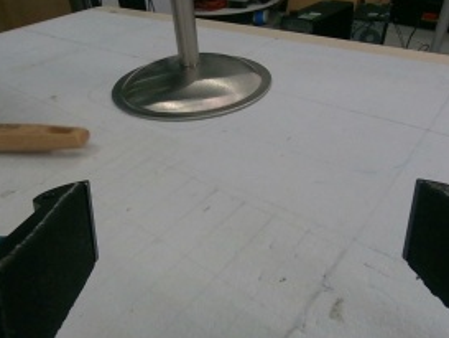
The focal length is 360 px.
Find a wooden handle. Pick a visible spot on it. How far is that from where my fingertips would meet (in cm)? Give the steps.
Where the fingertips would meet: pixel (240, 203), depth ≈ 11.2 cm
Wooden handle: pixel (15, 137), depth ≈ 25.0 cm
Forward = object depth - fingertip depth = 25.0 - 11.2 = 13.8 cm
Right of the fingertips ≈ -14.7 cm
Down from the fingertips ≈ -3.8 cm
Total distance = √(forward² + right² + down²) = √(13.8² + (-14.7)² + (-3.8)²) = 20.5 cm
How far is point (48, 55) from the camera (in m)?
0.445
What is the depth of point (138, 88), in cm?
32.5
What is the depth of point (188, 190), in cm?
21.4
